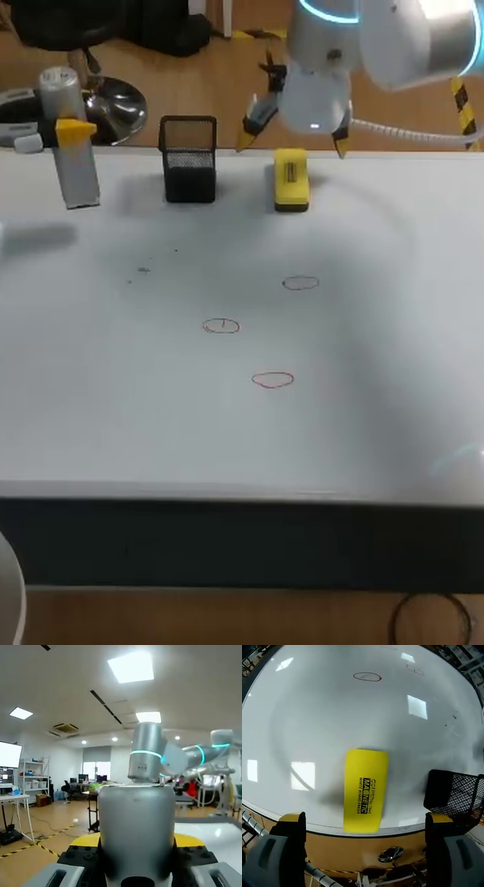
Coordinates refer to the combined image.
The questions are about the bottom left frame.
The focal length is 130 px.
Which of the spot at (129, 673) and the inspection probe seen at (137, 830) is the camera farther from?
The spot at (129, 673) is deeper.
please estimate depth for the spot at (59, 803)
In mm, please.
The spot at (59, 803) sits about 4380mm away.
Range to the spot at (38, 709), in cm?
It's about 258.9cm away.
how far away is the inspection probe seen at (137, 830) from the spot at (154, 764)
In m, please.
It comes to 0.321m.
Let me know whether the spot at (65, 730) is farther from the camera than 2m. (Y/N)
Y
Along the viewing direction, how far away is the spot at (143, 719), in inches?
That's 133.2in.
